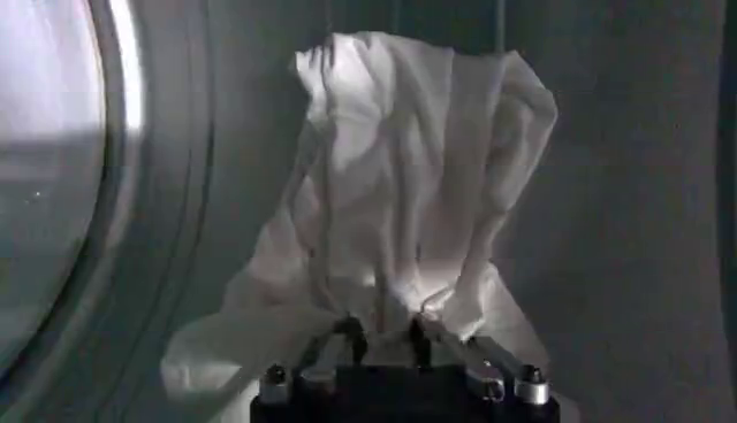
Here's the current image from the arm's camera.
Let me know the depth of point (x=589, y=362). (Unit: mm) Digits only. 208
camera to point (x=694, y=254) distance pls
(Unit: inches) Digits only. 8.2
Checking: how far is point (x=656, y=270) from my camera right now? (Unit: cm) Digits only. 21.0
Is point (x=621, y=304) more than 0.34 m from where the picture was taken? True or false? false
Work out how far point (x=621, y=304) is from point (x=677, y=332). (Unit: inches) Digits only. 1.1
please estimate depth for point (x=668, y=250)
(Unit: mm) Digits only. 210
